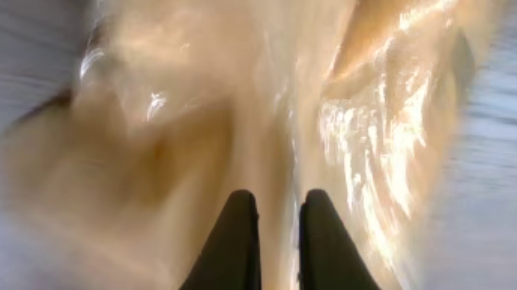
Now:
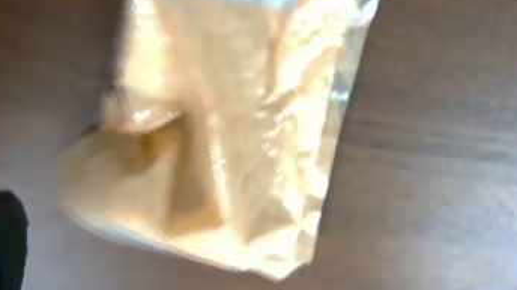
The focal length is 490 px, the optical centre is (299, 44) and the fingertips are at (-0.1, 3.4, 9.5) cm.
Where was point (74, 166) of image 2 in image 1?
[25, 168]
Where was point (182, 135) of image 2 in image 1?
[217, 147]
